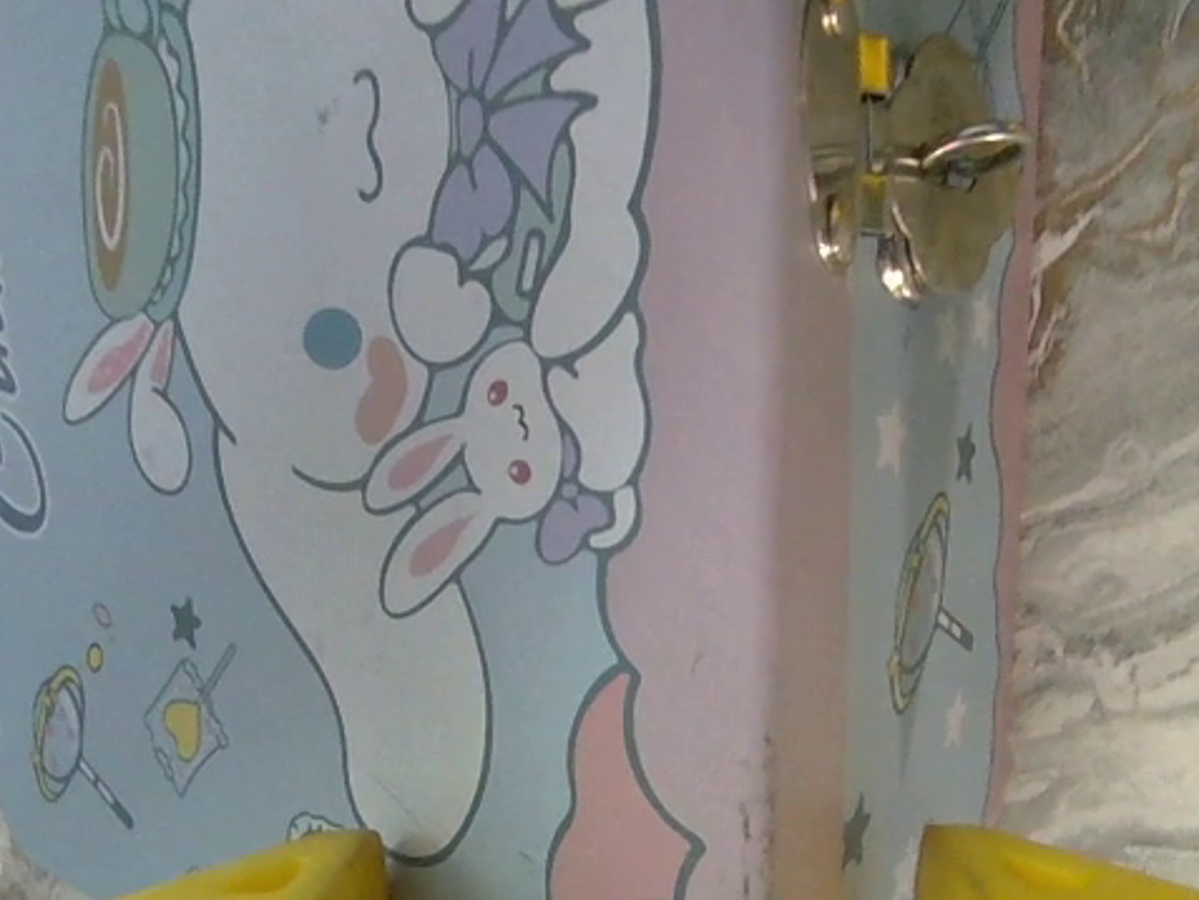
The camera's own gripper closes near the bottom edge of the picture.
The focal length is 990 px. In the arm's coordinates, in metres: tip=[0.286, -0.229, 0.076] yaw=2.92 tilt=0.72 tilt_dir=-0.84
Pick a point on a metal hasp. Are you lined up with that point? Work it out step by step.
Metal hasp: pixel (888, 149)
Going straight down, the gripper lands at: (649, 885)
Gap right in the image ≈ 0.022 m
Gap up in the image ≈ 0.064 m
Image right, in the arm's axes = (cos(yaw), sin(yaw)) = (cos(2.92), sin(2.92)) = (-0.976, 0.220)
Image up, in the arm's axes = (-sin(yaw), cos(yaw)) = (-0.220, -0.976)
Move = gap right × image right + gap up × image up = 0.022 × (-0.976, 0.220) + 0.064 × (-0.220, -0.976) = (-0.036, -0.058) m
Target = tip + move = (0.286, -0.229) + (-0.036, -0.058) = (0.250, -0.287) m
Distance to move = √((-0.036)² + (-0.058)²) = 0.068 m
Lined up (within 0.02 m)? 0.068 ≥ 0.02, so no
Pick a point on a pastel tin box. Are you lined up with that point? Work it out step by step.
Pastel tin box: pixel (451, 413)
Going straight down, the gripper lands at: (649, 885)
Gap right in the image ≈ -0.008 m
Gap up in the image ≈ 0.044 m
Image right, in the arm's axes = (cos(yaw), sin(yaw)) = (cos(2.92), sin(2.92)) = (-0.976, 0.220)
Image up, in the arm's axes = (-sin(yaw), cos(yaw)) = (-0.220, -0.976)
Move = gap right × image right + gap up × image up = -0.008 × (-0.976, 0.220) + 0.044 × (-0.220, -0.976) = (-0.002, -0.045) m
Target = tip + move = (0.286, -0.229) + (-0.002, -0.045) = (0.284, -0.274) m
Distance to move = √((-0.002)² + (-0.045)²) = 0.045 m
Lined up (within 0.02 m)? 0.045 ≥ 0.02, so no
